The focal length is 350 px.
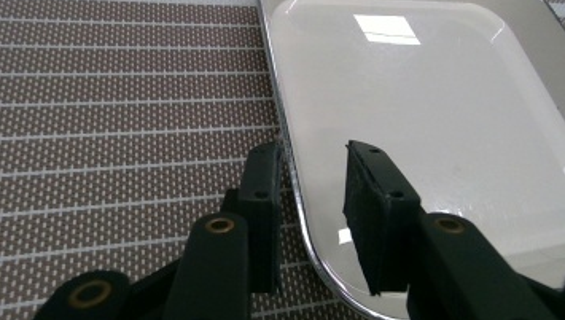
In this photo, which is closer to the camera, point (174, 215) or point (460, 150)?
point (174, 215)

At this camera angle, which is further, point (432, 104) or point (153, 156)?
point (432, 104)

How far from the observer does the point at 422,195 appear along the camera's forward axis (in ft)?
0.432

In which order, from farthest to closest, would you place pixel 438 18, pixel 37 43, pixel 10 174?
pixel 438 18
pixel 37 43
pixel 10 174

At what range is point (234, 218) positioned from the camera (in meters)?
0.072

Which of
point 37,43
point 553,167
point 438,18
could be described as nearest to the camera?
point 37,43

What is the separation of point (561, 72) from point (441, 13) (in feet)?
0.208

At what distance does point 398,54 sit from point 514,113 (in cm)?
6.1

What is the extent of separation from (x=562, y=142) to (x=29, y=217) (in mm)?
213

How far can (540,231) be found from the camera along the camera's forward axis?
0.135 m

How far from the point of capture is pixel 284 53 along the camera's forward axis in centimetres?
14.7

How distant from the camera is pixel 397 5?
0.578 feet

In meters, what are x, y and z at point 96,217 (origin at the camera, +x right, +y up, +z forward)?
(-0.057, -0.018, 0.106)

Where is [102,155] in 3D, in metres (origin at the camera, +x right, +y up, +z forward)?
(-0.060, 0.002, 0.114)

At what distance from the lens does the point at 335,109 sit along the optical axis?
0.460ft

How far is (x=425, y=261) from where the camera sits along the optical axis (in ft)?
0.200

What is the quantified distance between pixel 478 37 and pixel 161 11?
6.21 inches

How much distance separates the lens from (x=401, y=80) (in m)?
0.155

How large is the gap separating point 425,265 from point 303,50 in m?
0.112

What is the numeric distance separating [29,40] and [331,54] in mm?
119

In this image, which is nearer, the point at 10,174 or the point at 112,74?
the point at 10,174

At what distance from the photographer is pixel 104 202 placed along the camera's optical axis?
0.108 meters

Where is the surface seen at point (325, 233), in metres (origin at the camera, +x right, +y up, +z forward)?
(0.015, -0.025, 0.118)
